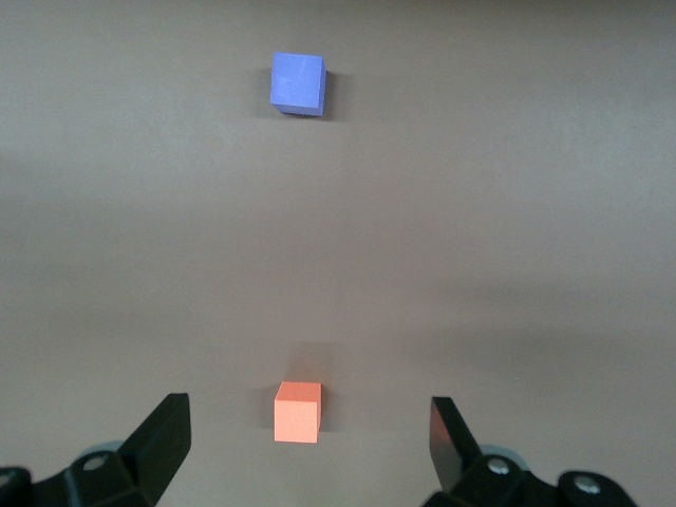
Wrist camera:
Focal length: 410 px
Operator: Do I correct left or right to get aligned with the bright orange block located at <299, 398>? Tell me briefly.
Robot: Pretty sure it's left.
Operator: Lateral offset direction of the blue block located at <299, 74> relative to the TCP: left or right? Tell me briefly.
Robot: The blue block located at <299, 74>? left.
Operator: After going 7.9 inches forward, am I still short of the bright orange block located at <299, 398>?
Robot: Yes.
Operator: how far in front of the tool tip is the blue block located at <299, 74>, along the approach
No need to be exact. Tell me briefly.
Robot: About 14 inches along the axis.
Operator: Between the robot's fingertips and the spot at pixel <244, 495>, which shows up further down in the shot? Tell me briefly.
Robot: The spot at pixel <244, 495> is further down in the shot.
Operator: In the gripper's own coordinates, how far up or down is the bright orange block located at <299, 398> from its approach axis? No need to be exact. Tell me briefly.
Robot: Go 8 inches down.
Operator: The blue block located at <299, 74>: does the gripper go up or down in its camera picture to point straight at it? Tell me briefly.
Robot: Up, toward the blue block located at <299, 74>.
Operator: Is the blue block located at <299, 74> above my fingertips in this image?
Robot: Yes.
